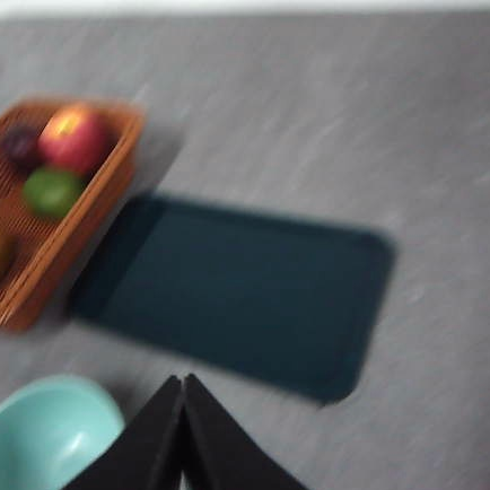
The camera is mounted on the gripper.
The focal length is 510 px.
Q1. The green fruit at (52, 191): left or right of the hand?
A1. left

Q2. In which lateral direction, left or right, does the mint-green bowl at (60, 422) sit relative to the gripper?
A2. left

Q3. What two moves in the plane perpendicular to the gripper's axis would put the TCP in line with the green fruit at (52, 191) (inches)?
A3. 5.0 to the left, 1.5 down

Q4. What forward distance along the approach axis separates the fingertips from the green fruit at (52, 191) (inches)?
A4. 15.5

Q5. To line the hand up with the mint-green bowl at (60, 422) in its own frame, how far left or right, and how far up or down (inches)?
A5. 3.7 to the left, 7.3 down

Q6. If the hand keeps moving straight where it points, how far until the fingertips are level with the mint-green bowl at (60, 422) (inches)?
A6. 8.9

